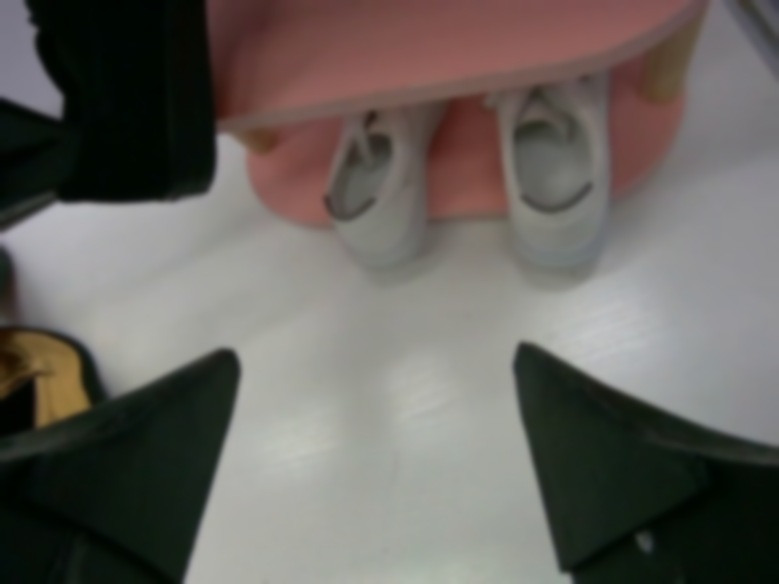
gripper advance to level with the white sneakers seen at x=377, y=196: 0.19 m
